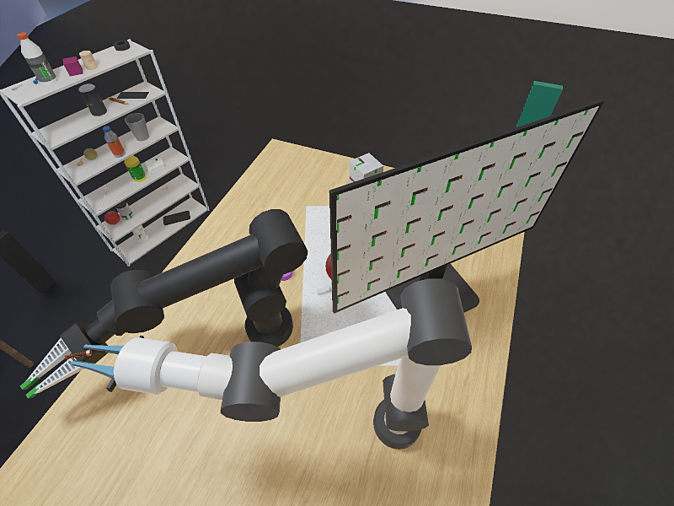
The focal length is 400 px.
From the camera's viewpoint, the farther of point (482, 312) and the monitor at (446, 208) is point (482, 312).
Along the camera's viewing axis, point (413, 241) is 84.0cm out.
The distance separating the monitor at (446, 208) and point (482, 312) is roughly 39.8cm.
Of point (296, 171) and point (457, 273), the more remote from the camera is point (296, 171).
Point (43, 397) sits 178.3cm from the camera.
